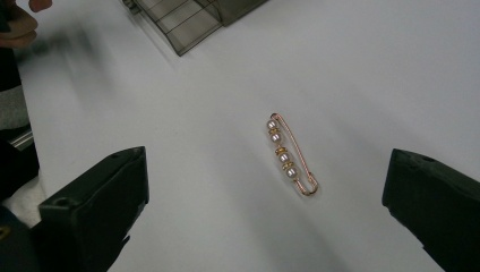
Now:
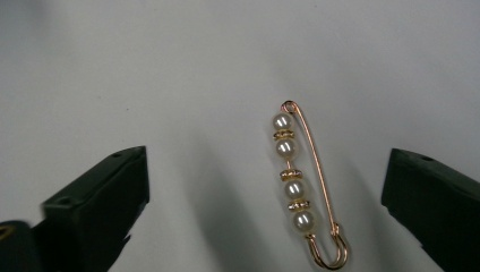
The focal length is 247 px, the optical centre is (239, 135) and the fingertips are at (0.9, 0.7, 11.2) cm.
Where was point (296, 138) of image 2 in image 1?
[281, 132]
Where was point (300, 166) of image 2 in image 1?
[285, 146]
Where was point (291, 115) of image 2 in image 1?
[277, 120]
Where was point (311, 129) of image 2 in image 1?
[289, 127]
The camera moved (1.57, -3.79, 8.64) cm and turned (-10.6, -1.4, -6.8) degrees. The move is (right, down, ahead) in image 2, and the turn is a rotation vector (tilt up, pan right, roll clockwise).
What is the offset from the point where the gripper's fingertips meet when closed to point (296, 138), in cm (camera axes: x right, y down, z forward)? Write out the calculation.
Same point in image 1: (281, 132)
Lens distortion: small
Without the rotation = (281, 132) rotated by (10.6, 1.4, 6.8) degrees = (291, 91)
Shift in y = 91 − 138 = -47 px
Pixels from centre = 91 − 135 = -44 px
Depth = (focal length × move down − pixels from centre × move ahead) / shift = (247 × (-3.79) − (-44) × 8.64) / (-47) = (-936.13 − (-380.16)) / (-47) = -555.97 / (-47) = 11.8 cm
Right of the camera = (x − centre x) × depth / focal length = (296 − 239) × 11.8 / 247 = 2.7 cm
Down from the camera = (y − centre y) × depth / focal length = (138 − 135) × 11.8 / 247 = 0.1 cm
From the fingertips = (right, down, depth) − fingertips = (2.7, 0.1, 11.8) − (0.9, 0.7, 11.2) = (1.8, -0.6, 0.6) cm
Would the fingertips close on that exact spot? maybe
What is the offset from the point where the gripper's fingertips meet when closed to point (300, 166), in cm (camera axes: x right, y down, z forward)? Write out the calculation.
Same point in image 1: (285, 146)
Lens distortion: small
Without the rotation = (285, 146) rotated by (10.6, 1.4, 6.8) degrees = (293, 106)
Shift in y = 106 − 166 = -60 px
Pixels from centre = 106 − 135 = -29 px
Depth = (focal length × move down − pixels from centre × move ahead) / shift = (247 × (-3.79) − (-29) × 8.64) / (-60) = (-936.13 − (-250.56)) / (-60) = -685.57 / (-60) = 11.4 cm
Right of the camera = (x − centre x) × depth / focal length = (300 − 239) × 11.4 / 247 = 2.8 cm
Down from the camera = (y − centre y) × depth / focal length = (166 − 135) × 11.4 / 247 = 1.4 cm
From the fingertips = (right, down, depth) − fingertips = (2.8, 1.4, 11.4) − (0.9, 0.7, 11.2) = (1.9, 0.7, 0.2) cm
Would the fingertips close on that exact spot? yes
